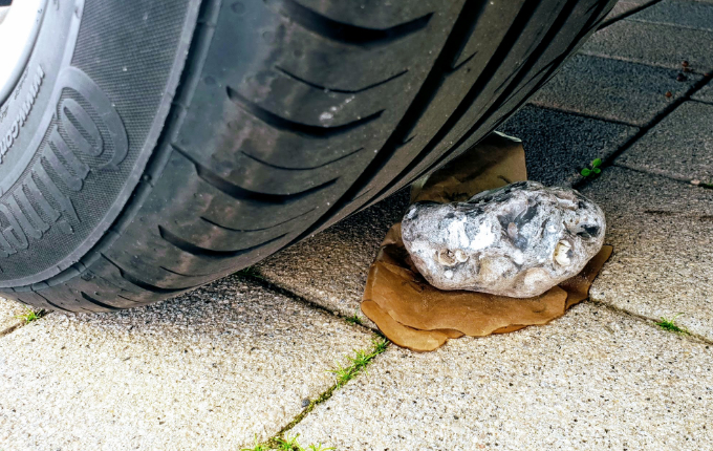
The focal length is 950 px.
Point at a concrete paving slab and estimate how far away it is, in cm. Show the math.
Location: (612, 89)
Opposite edges: (541, 89), (688, 89)
Apparent size = 688 - 541 = 147 px
True size: about 11.8 cm
Distance from the camera = focal length * true size / apparent size = 950 * 11.8 / 147 = 76.3 cm
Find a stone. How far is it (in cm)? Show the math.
Location: (504, 238)
Opposite edges: (406, 247), (605, 228)
Apparent size = sqrt((605 - 406)^2 + (247 - 228)^2) = 200 px
True size: about 10.4 cm
Distance from the camera = focal length * true size / apparent size = 950 * 10.4 / 200 = 49.4 cm
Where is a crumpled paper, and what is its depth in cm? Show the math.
Location: (460, 307)
Opposite edges: (404, 345), (523, 150)
Apparent size = sqrt((523 - 404)^2 + (345 - 150)^2) = 228 px
True size: about 12.3 cm
Distance from the camera = focal length * true size / apparent size = 950 * 12.3 / 228 = 51.2 cm
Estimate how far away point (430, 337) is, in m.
0.49
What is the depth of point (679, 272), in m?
0.52
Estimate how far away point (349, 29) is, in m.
0.36
